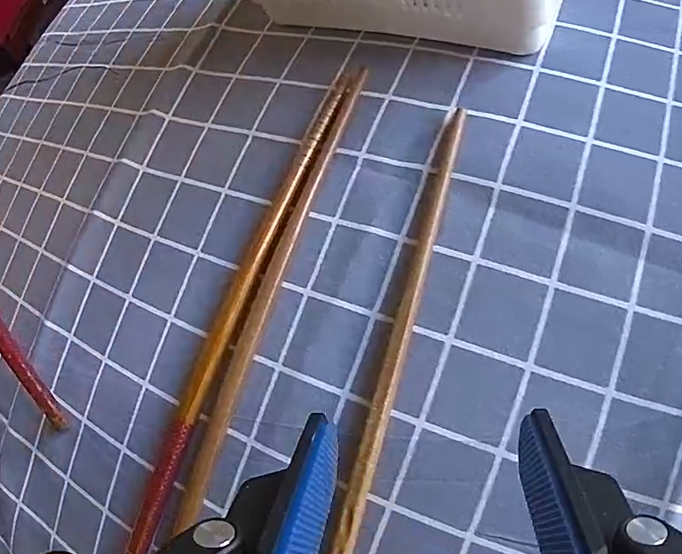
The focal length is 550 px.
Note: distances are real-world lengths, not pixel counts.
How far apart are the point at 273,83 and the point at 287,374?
0.418ft

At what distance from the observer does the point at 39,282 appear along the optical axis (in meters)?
0.244

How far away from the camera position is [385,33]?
0.706 ft

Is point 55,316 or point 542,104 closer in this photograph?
point 542,104

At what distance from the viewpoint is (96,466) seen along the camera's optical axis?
0.650 ft

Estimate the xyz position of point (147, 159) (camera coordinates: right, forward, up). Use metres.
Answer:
(-0.091, 0.241, 0.055)

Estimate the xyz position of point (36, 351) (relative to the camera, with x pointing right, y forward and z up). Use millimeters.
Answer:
(-146, 230, -33)

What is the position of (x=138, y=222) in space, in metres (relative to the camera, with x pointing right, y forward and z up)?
(-0.090, 0.230, 0.024)

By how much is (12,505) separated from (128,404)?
0.302ft

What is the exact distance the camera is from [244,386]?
0.186 meters

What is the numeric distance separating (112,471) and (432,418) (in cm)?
12.9

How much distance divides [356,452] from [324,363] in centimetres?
3.1

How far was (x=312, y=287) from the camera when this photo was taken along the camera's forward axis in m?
0.189

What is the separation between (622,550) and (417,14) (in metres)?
0.193

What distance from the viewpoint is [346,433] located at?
0.168 meters

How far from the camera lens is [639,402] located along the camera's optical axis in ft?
0.461

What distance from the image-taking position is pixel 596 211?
163 mm

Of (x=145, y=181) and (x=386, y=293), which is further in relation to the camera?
(x=145, y=181)

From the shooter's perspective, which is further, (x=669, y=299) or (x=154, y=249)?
(x=154, y=249)

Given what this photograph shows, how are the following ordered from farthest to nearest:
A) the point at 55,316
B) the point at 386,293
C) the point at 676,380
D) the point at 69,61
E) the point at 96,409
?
the point at 69,61, the point at 55,316, the point at 96,409, the point at 386,293, the point at 676,380

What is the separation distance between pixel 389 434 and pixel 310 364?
0.036 m

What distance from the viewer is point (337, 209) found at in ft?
0.644

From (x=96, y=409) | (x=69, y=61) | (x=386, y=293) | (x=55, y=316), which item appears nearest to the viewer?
(x=386, y=293)
